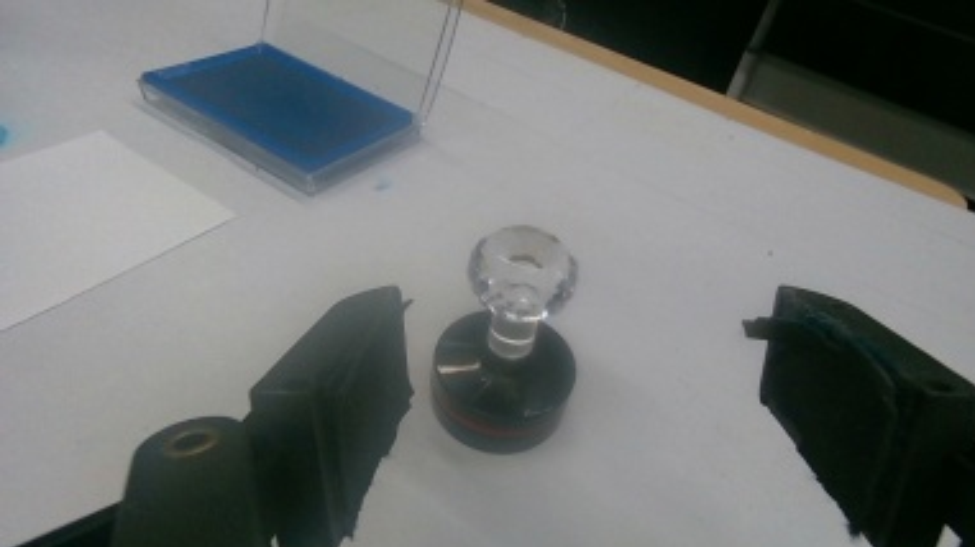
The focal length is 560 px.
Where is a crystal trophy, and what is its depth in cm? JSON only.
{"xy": [502, 377], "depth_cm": 19.5}
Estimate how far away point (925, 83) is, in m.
1.413
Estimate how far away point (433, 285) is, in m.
0.259
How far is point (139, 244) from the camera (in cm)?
24.4
